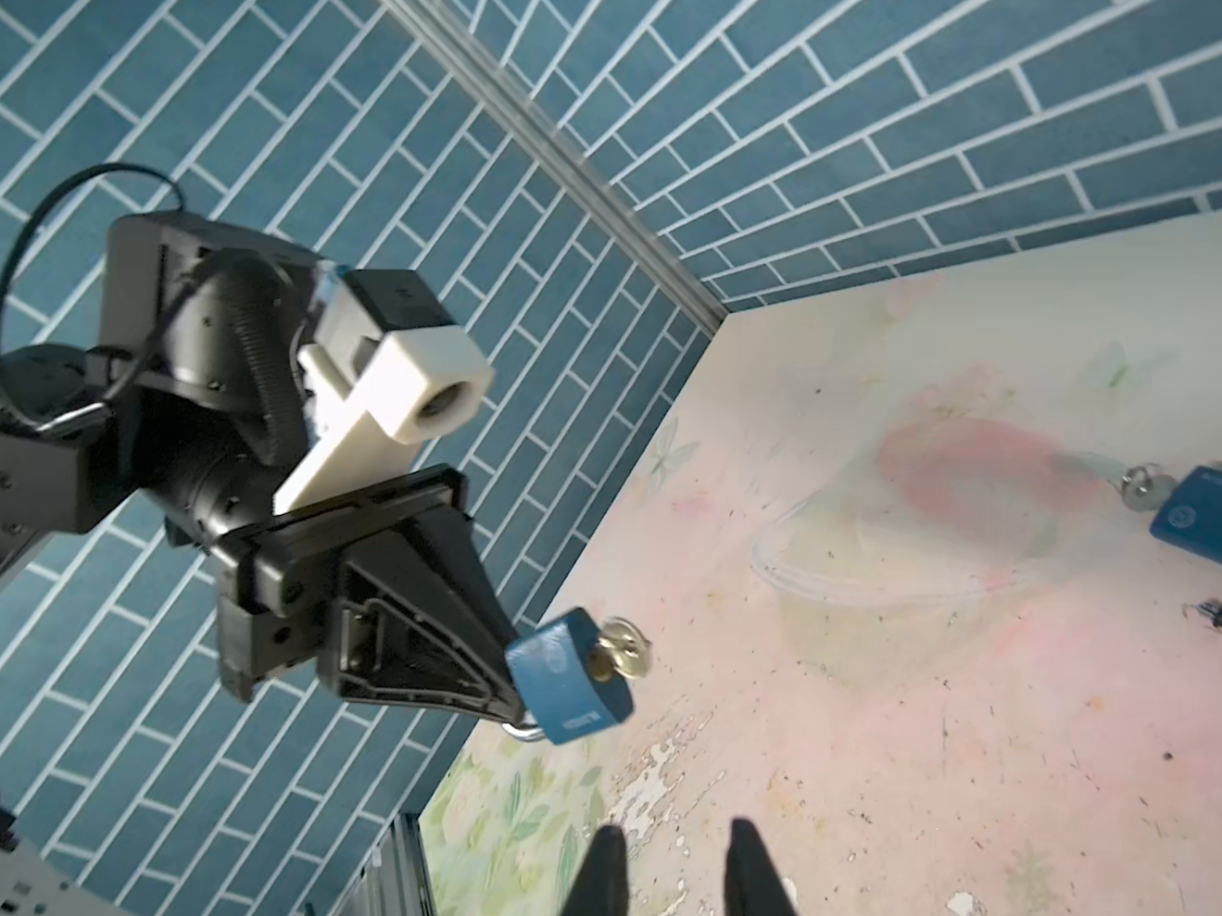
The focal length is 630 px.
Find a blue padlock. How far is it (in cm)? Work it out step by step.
Location: (572, 691)
Edge pixels: (542, 626), (594, 731)
Apparent size = √((594 - 542)² + (731 - 626)²) = 117 px
Actual size ≈ 3.4 cm
Distance from the camera = focal length · actual size / apparent size = 630 · 3.4 / 117 = 18.3 cm
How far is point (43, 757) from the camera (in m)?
0.610
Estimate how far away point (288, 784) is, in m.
0.715
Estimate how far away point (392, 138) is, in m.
0.685
